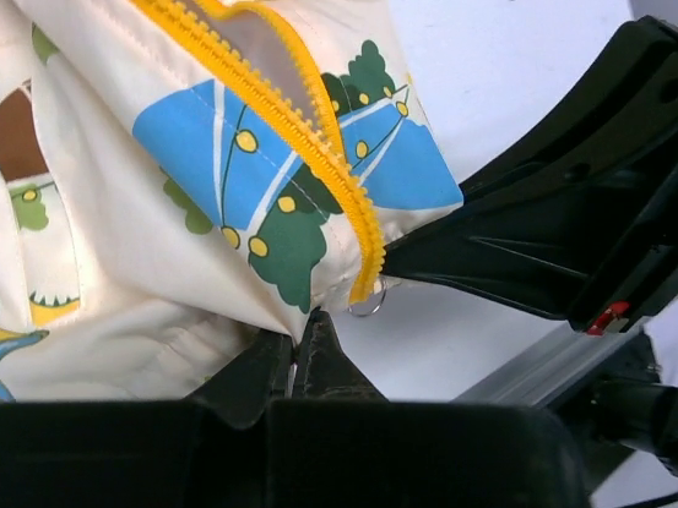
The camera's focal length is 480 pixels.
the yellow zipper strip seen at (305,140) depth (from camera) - 12.5 cm.
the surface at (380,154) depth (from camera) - 17.1 cm.
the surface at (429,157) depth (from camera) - 18.1 cm.
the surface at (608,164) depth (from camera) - 15.3 cm.
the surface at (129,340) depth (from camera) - 15.4 cm.
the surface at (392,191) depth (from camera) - 17.2 cm.
